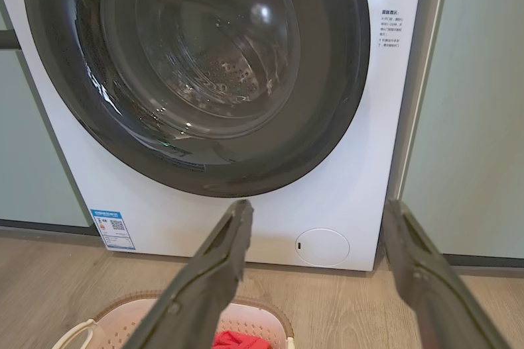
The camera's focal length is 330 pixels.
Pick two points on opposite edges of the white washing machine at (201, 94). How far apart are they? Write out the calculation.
True size ≈ 59.6 cm
Opposite edges: (40, 94), (401, 94)
Apparent size = 401 - 40 = 361 px
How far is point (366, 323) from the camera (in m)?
0.625
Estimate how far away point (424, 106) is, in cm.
52.5
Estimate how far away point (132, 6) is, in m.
0.470
